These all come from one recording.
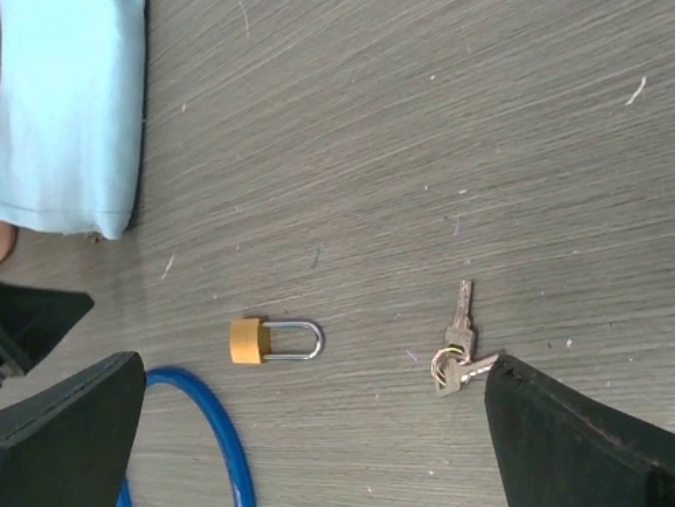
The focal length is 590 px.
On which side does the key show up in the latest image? right
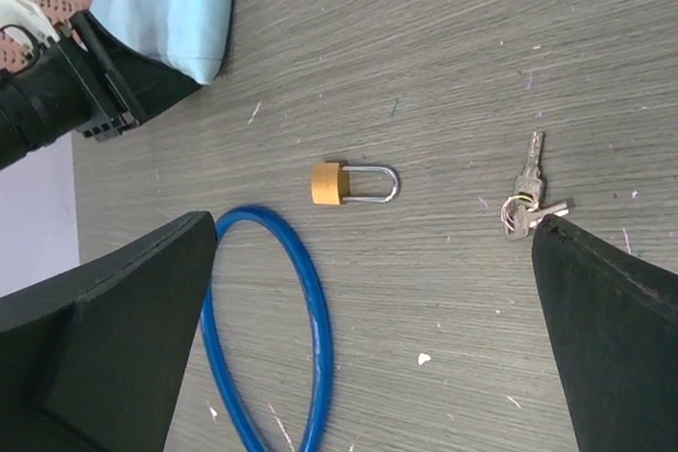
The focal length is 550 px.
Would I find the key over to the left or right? right
